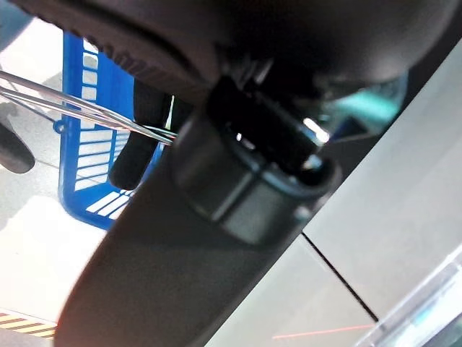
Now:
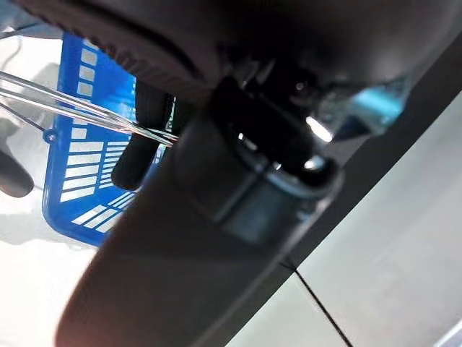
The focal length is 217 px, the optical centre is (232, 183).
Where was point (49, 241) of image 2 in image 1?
[52, 202]
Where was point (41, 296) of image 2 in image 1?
[53, 256]
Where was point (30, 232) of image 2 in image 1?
[32, 193]
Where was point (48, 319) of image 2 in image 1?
[63, 279]
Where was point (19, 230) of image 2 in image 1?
[21, 192]
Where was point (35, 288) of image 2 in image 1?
[46, 250]
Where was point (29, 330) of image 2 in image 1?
[47, 291]
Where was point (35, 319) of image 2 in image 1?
[50, 280]
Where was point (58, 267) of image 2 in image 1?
[65, 227]
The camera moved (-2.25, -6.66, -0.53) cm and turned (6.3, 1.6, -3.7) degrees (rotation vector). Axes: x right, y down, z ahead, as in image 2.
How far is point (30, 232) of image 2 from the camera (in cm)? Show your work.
Same point in image 1: (32, 193)
Lens distortion: small
With the camera's turn undone = (32, 193) rotated by (-6.3, -1.6, 3.7) degrees = (18, 204)
Shift in y = 204 - 232 = -28 px
Pixels from centre = 204 - 183 = 21 px
Depth = (focal length * move down - pixels from centre * move ahead) / shift = (217 * (-6.66) - 21 * (-0.53)) / (-28) = (-1445.22 - (-11.13)) / (-28) = -1434.09 / (-28) = 51.2 cm
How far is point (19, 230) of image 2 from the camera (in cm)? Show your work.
Same point in image 1: (21, 192)
Lens distortion: small
With the camera's turn undone = (21, 192) rotated by (-6.3, -1.6, 3.7) degrees = (6, 202)
Shift in y = 202 - 230 = -28 px
Pixels from centre = 202 - 183 = 19 px
Depth = (focal length * move down - pixels from centre * move ahead) / shift = (217 * (-6.66) - 19 * (-0.53)) / (-28) = (-1445.22 - (-10.07)) / (-28) = -1435.15 / (-28) = 51.3 cm
